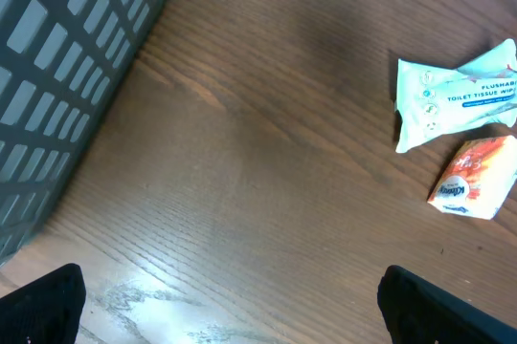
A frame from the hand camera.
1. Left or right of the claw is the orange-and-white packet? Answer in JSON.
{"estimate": "right"}
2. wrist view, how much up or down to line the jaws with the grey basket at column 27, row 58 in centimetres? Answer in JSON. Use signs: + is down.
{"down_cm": -5.5}
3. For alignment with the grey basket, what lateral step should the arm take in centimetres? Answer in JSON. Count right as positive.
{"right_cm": -10.7}
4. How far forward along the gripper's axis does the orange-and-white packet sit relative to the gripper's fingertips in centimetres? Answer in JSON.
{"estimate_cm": 16.9}
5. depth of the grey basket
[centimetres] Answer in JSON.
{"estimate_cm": 16.2}
